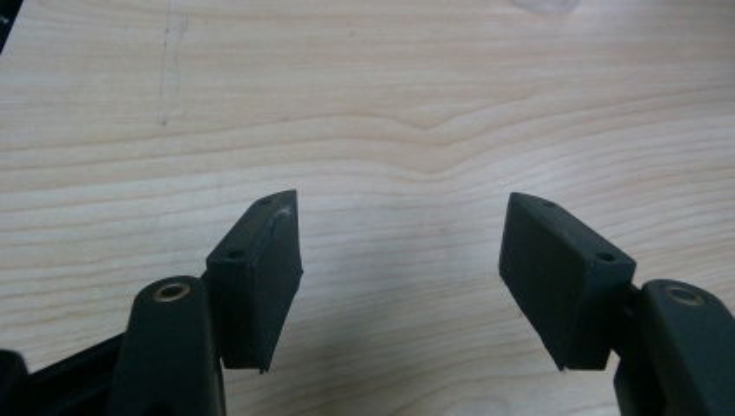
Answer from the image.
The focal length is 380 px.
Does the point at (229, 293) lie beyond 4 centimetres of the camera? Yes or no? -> yes
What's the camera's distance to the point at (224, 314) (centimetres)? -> 7.4
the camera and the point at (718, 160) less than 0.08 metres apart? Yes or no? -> no
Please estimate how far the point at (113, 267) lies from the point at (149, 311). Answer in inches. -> 3.8
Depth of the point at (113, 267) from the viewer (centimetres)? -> 13.9
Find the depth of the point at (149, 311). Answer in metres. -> 0.063
